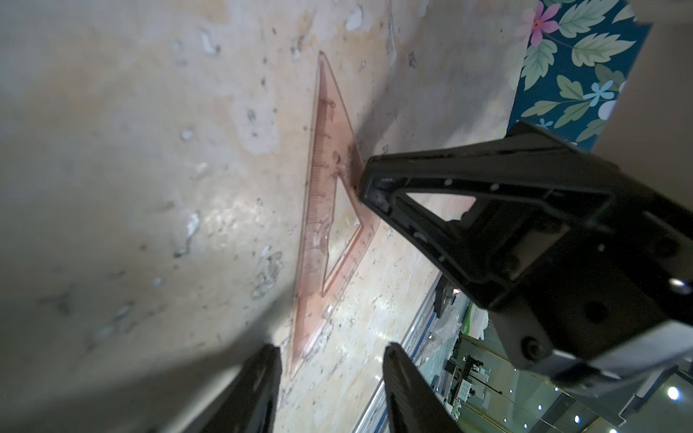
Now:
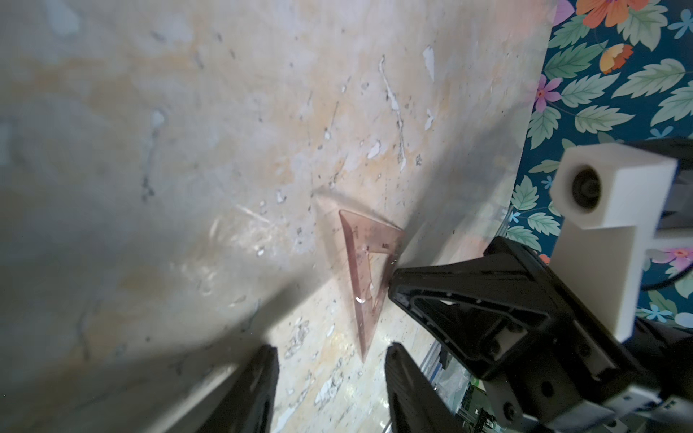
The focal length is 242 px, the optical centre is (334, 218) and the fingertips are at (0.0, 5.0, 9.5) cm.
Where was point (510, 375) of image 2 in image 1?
[533, 298]
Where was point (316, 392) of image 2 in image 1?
[304, 343]
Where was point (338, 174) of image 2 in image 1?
[304, 39]
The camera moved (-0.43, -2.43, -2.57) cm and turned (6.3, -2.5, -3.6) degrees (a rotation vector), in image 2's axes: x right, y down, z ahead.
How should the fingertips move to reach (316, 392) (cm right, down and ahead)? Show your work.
Match in image 1: (304, 343)
Lens distortion: small, but non-square pixels can throw off triangulation
Estimated depth ≈ 13.0 cm
Right of the camera ≈ -0.9 cm
Down from the camera ≈ 8.8 cm
From the fingertips = (right, down, depth) - fingertips = (-0.9, 8.8, 13.0) - (0.0, 5.0, 9.5) = (-0.9, 3.8, 3.5) cm
Between the fingers? no
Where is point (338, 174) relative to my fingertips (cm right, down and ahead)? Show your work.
Match in image 1: (304, 39)
Lens distortion: small
Without the rotation = (304, 39) rotated by (-6.3, 2.5, 3.6) degrees = (326, 77)
Disparity in y = 77 - 174 = -97 px
Pixels from centre = 77 - 218 = -141 px
Depth = (focal length · move down - pixels from centre · move ahead) / disparity = (242 · (-2.43) - (-141) · (-2.57)) / (-97) = (-588.06 - 362.37) / (-97) = -950.43 / (-97) = 9.8 cm
Right of the camera = (x - centre x) · depth / focal length = (338 - 334) · 9.8 / 242 = 0.2 cm
Down from the camera = (y - centre y) · depth / focal length = (174 - 218) · 9.8 / 242 = -1.8 cm
From the fingertips = (right, down, depth) - fingertips = (0.2, -1.8, 9.8) - (0.0, 5.0, 9.5) = (0.2, -6.8, 0.3) cm
Between the fingers? no
